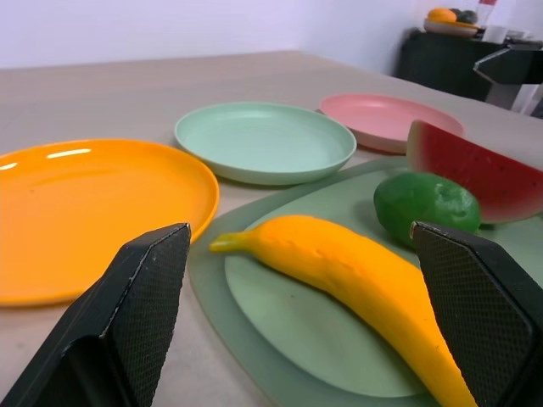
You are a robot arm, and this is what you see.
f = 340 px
Looking at this photo, is the surface at 462,326 or the surface at 259,331 farther from where the picture was taken? Format: JSON
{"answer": "surface at 259,331"}
What depth would a depth sensor at the camera report for the surface at 324,317, in inches? Format: JSON
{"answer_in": 7.1}
Which has the larger depth value, the surface at 372,155 or the surface at 494,257? Format: JSON
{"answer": "surface at 372,155"}
Distance from camera: which is greater, the surface at 28,186 or the surface at 432,193? Format: JSON
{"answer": "surface at 28,186"}
what's the real distance the surface at 462,326 to the surface at 432,193
[inches] Format: JSON
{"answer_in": 6.0}
